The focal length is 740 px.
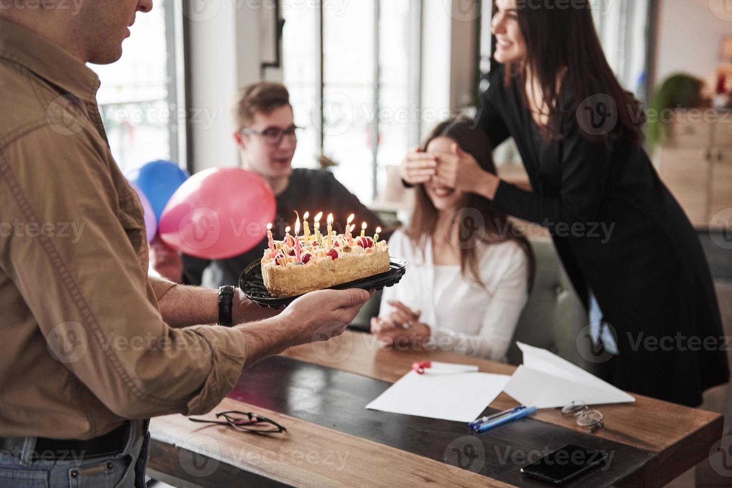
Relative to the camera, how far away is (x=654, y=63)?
8.40 m

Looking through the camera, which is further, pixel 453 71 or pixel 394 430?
pixel 453 71

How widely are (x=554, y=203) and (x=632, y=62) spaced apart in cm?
806

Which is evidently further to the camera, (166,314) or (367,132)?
(367,132)

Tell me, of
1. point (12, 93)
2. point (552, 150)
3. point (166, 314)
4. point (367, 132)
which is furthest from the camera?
point (367, 132)

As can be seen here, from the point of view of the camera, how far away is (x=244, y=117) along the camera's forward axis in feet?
8.35

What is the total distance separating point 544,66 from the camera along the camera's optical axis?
79.2 inches

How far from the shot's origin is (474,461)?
1.24 metres

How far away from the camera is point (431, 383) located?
1.62 metres

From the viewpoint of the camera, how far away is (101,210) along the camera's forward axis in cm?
84

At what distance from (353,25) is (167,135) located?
6.13ft

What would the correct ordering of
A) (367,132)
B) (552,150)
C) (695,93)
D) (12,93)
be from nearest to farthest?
(12,93) → (552,150) → (367,132) → (695,93)

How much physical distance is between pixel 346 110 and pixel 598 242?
2.66 m

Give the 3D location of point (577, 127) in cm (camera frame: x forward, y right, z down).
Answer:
(199, 57, -31)

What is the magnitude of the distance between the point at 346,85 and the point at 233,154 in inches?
65.2

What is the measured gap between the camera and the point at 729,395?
10.6 feet

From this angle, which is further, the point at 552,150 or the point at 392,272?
the point at 552,150

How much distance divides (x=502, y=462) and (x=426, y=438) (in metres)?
0.16

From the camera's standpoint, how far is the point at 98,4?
2.90ft

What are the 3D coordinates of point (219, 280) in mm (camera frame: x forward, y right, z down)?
(2604, -516, 128)

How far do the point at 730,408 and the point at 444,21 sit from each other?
324 centimetres

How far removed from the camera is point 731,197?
21.4 feet

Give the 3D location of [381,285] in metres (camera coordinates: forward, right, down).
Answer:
(1.27, 0.03, 0.07)
